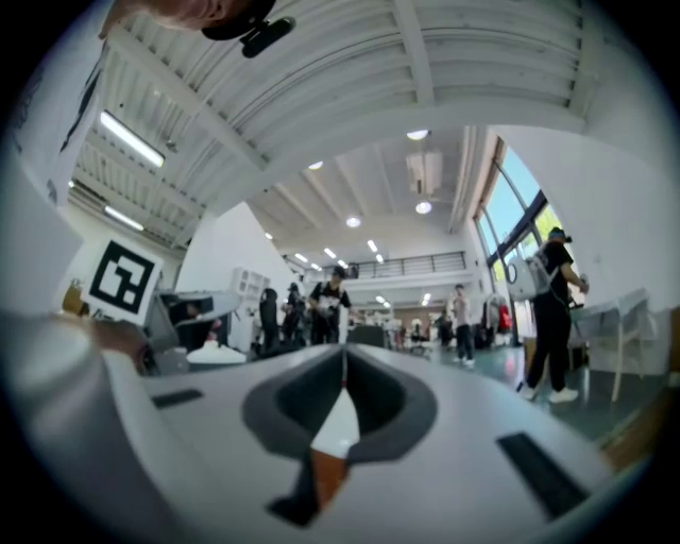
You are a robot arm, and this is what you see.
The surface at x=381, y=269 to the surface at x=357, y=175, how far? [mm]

About 3839 mm.

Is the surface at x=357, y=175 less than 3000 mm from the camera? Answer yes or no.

No

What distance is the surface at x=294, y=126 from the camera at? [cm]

Close to 128.4 cm.

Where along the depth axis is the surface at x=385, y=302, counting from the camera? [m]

Roughly 6.989 m.

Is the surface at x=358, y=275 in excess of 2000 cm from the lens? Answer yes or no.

No

